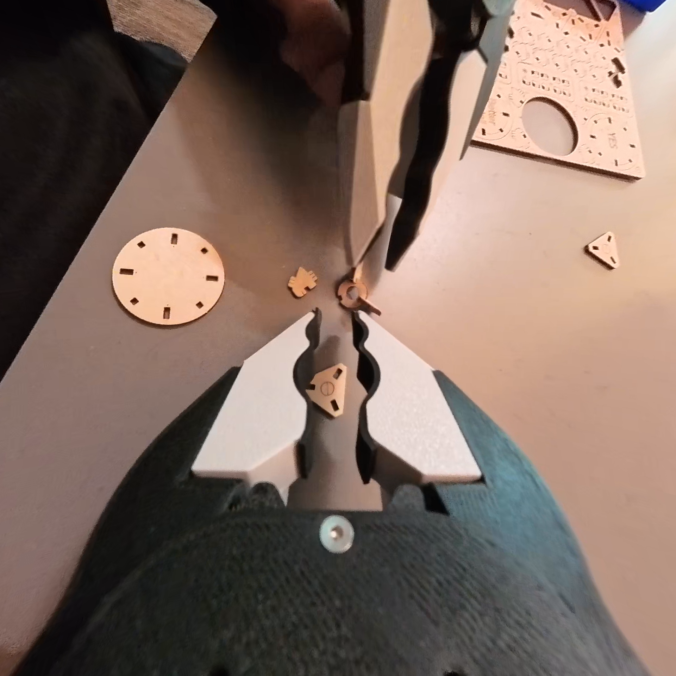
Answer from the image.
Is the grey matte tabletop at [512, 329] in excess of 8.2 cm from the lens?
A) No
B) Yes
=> B
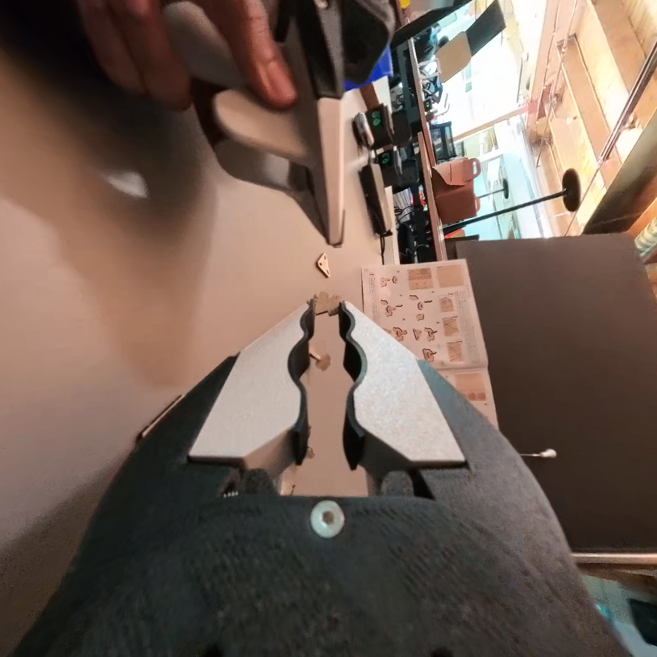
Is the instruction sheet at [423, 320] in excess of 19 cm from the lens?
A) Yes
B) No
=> A
